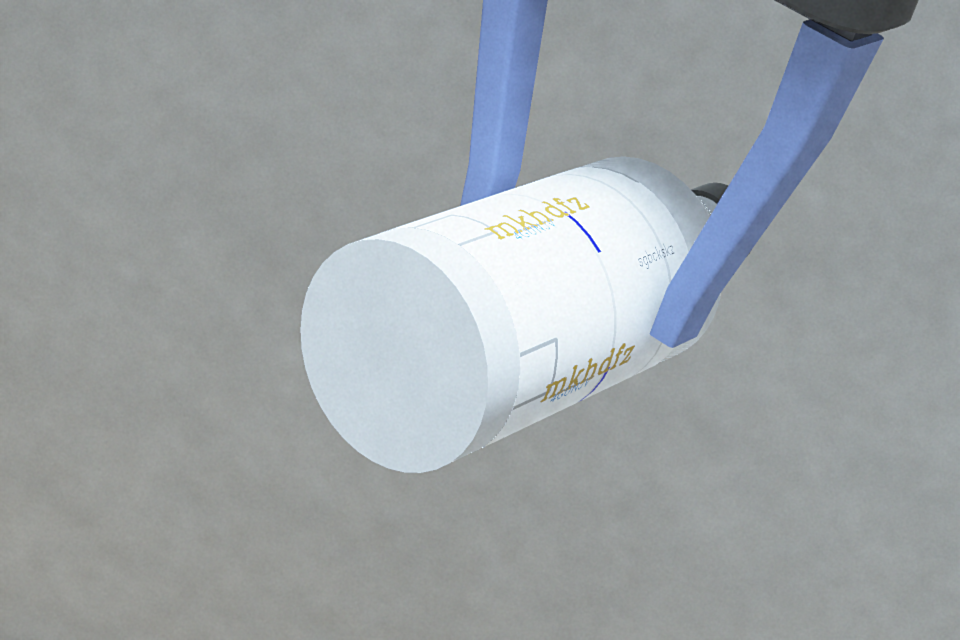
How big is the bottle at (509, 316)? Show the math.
Real size ≈ 12.3 cm
Edge pixels: (310, 383), (683, 259)
Size in the image = sqrt((683 - 310)^2 + (383 - 259)^2) = 393 px
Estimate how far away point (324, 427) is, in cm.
129.4
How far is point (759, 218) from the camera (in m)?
0.63
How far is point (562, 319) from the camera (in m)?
0.62
